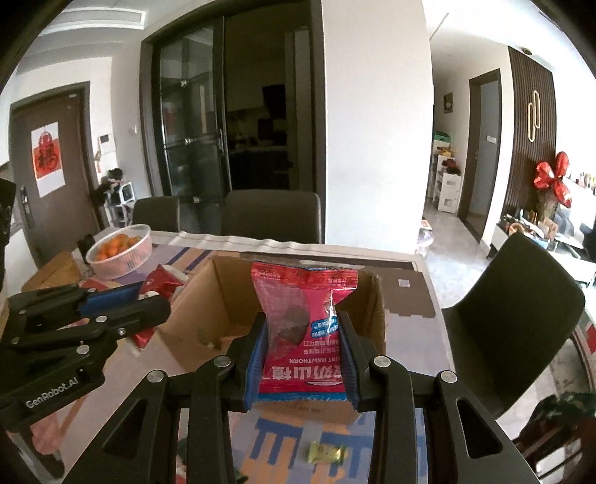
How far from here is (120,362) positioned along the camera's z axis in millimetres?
293

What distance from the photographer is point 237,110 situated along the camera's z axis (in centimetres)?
138.1

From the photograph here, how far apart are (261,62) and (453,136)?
312.1 centimetres

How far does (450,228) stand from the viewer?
8.047 ft

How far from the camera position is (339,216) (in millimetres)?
1371

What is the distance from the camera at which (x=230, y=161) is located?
1.576m

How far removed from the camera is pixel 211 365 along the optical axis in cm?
7.1

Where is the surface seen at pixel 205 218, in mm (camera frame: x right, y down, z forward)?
(-820, -327, 1831)

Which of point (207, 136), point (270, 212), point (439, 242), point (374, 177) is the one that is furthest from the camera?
point (439, 242)

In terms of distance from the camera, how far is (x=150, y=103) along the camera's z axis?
4.269 ft

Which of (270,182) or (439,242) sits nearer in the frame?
(270,182)

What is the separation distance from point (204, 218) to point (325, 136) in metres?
1.225

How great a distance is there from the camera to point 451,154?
109.31 inches

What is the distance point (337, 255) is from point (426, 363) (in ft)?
1.173

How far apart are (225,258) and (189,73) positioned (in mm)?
1789

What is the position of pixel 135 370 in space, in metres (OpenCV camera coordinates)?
(-0.290, 0.199, 0.286)

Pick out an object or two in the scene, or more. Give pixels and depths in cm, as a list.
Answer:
- small yellow sweet [328, 452]: 19.4 cm
- pink hawthorn snack bag [304, 317]: 10.0 cm
- basket [119, 251]: 52.9 cm

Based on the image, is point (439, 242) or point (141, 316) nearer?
point (141, 316)
